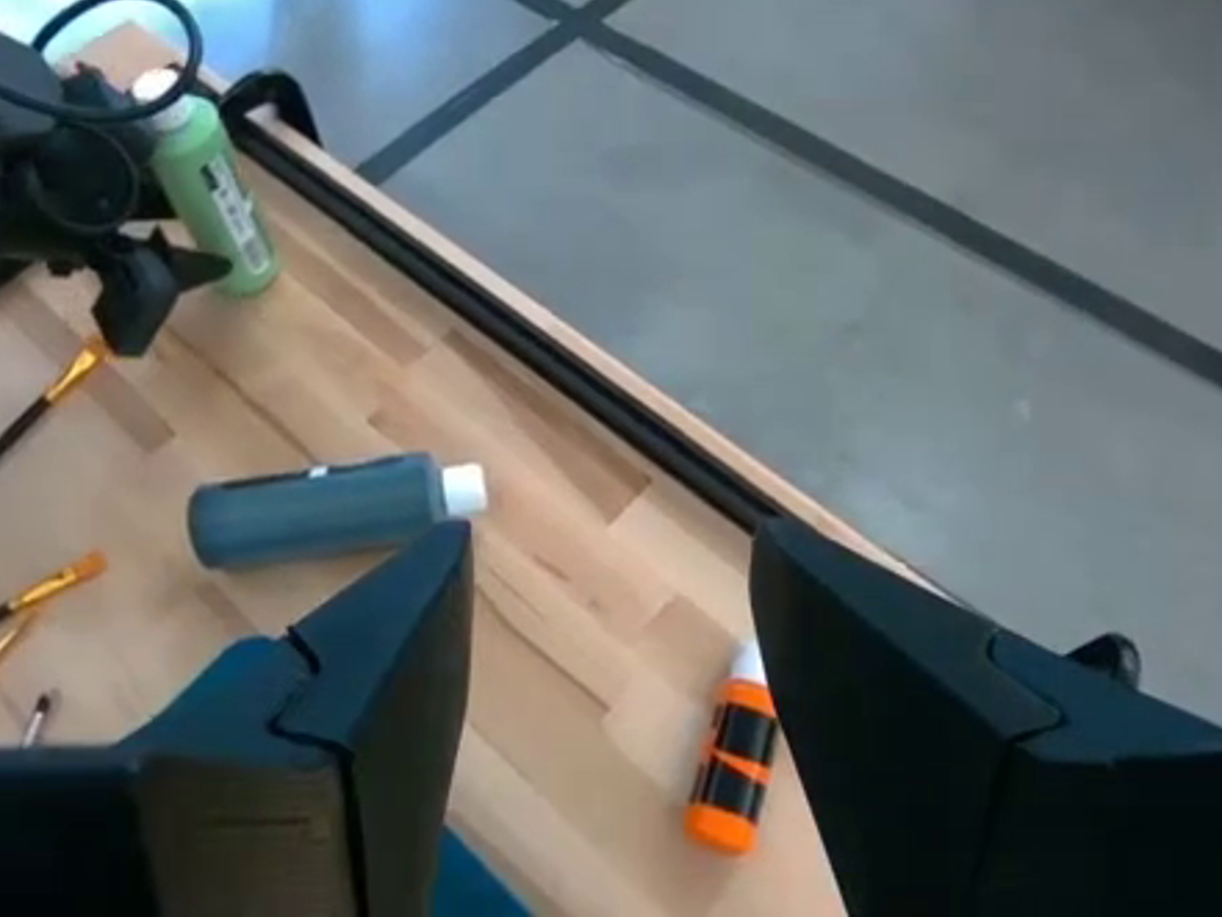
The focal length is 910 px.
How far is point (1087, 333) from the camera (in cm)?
160.0
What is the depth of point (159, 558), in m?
0.53
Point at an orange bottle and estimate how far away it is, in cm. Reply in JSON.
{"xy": [727, 796], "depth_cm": 42.3}
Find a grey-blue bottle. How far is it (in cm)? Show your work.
Location: (325, 511)
Edge pixels: (189, 531), (484, 485)
Span in the image = √((484 - 189)² + (531 - 485)²) = 299 px
Physical span ≈ 16.3 cm
Depth = focal length × physical span / span in the image = 910 × 16.3 / 299 = 49.6 cm
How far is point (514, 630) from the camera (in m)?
0.50
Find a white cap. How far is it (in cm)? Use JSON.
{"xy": [461, 477], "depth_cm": 50.7}
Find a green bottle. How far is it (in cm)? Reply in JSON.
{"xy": [192, 159], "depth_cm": 54.1}
